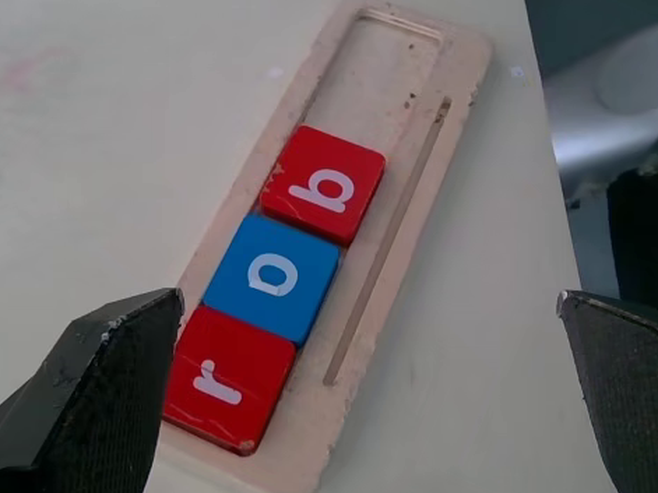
[request] Tell me which of the spot at (397, 394) and the spot at (49, 31) sits nearer to the lens.
(a) the spot at (49, 31)
(b) the spot at (397, 394)
[reply] b
